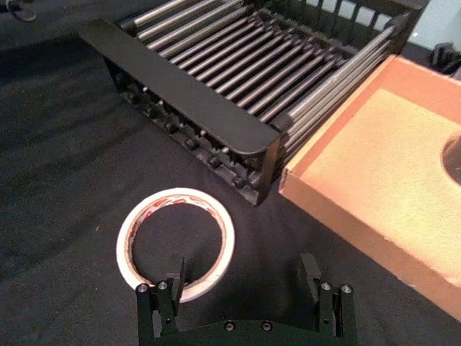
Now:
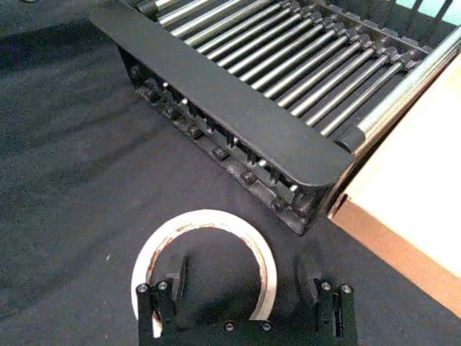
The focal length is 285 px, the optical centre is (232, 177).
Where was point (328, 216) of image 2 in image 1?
[279, 191]
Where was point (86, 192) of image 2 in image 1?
[78, 178]
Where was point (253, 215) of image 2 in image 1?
[218, 192]
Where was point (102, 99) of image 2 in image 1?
[91, 102]
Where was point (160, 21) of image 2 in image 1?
[139, 36]
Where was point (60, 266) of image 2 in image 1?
[57, 237]
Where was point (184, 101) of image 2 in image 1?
[161, 102]
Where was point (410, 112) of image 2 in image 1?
[343, 105]
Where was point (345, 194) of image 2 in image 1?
[286, 169]
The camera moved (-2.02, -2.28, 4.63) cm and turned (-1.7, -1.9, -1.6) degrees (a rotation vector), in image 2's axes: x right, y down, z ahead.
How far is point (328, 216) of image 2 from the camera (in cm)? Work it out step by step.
In image 1: (279, 191)
Lens distortion: small
Corrected for the turn = (279, 191) rotated by (1.7, 1.9, 1.6) degrees = (288, 184)
Parallax in x = 288 - 328 = -40 px
Pixels from centre = 288 - 232 = 56 px
Depth = (focal length * move right - pixels from centre * move ahead) / parallax = (285 * (-2.02) - 56 * 4.63) / (-40) = (-575.7 - 259.28) / (-40) = -834.98 / (-40) = 20.9 cm
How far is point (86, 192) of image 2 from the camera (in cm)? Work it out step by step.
In image 1: (78, 178)
Lens distortion: small
Corrected for the turn = (78, 178) rotated by (1.7, 1.9, 1.6) degrees = (90, 165)
Parallax in y = 165 - 192 = -27 px
Pixels from centre = 165 - 177 = -12 px
Depth = (focal length * move down - pixels from centre * move ahead) / parallax = (285 * (-2.28) - (-12) * 4.63) / (-27) = (-649.8 - (-55.56)) / (-27) = -594.24 / (-27) = 22.0 cm
